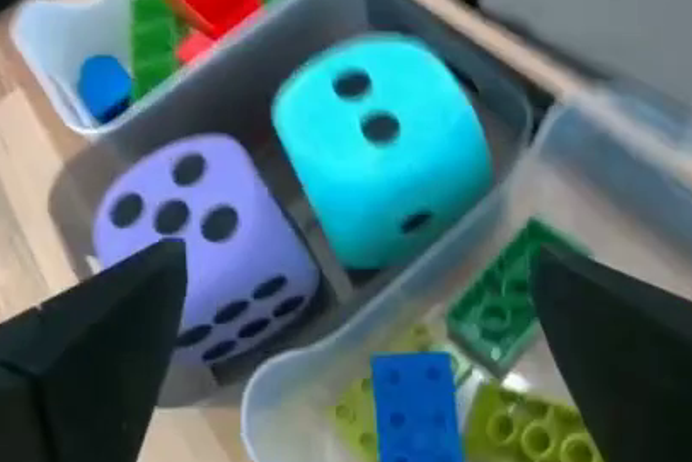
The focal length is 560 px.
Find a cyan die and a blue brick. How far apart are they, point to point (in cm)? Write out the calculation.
Cyan die: at (386, 152), depth ≈ 22.2 cm
Blue brick: at (411, 398), depth ≈ 21.6 cm
Offset across the image ≈ 9.7 cm
Depth offset = 22.2 − 21.6 = 0.6 cm
Distance = √(offset across the image² + depth offset²) = √(9.7² + 0.6²) = 9.7 cm
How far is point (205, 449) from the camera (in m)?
0.267
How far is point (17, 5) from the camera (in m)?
0.499
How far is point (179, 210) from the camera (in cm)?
23.8
